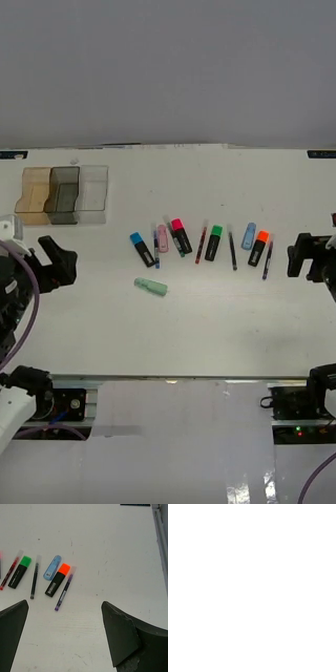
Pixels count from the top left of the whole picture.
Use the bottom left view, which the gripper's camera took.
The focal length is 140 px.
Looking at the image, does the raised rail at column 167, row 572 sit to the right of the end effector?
Yep
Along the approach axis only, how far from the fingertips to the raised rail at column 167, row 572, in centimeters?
21.6 centimeters
